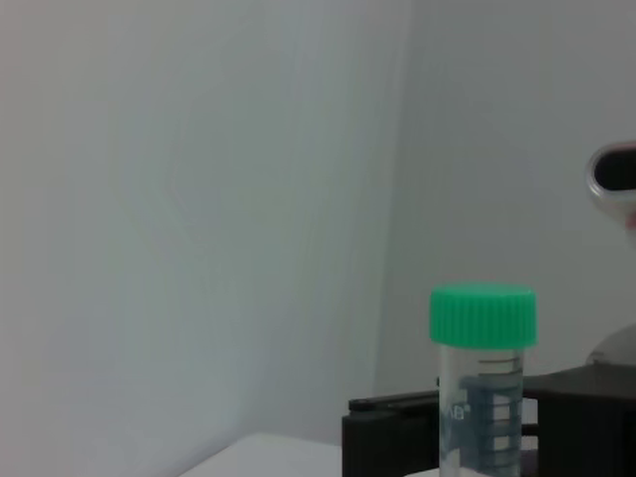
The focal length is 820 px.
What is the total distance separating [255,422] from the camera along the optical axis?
0.845 metres

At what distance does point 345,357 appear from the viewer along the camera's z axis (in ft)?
3.441

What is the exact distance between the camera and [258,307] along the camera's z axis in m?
0.818

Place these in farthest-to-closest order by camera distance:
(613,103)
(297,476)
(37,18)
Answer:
(613,103)
(297,476)
(37,18)

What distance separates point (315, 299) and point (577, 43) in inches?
18.09

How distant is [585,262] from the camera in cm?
105.3

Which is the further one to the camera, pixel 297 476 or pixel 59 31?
pixel 297 476

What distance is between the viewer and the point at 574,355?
1060 millimetres

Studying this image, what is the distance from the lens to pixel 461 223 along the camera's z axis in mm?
1112

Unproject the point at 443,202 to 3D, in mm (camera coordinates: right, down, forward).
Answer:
(169, -48, 1119)

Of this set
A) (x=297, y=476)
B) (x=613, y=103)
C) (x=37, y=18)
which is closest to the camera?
(x=37, y=18)

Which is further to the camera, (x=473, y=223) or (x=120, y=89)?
(x=473, y=223)

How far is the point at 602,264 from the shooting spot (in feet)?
3.427

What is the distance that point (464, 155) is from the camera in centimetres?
110.8

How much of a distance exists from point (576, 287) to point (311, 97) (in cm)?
43.1

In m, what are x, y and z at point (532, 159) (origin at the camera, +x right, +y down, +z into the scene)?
(0.274, -0.101, 1.074)

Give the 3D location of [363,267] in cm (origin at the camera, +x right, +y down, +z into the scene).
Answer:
(5.8, 3.8, 106.7)

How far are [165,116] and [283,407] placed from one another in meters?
0.399

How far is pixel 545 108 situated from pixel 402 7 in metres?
0.223

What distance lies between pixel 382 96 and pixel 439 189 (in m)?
0.156

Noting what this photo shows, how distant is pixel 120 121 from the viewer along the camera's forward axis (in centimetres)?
58.3

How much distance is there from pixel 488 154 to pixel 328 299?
0.990ft
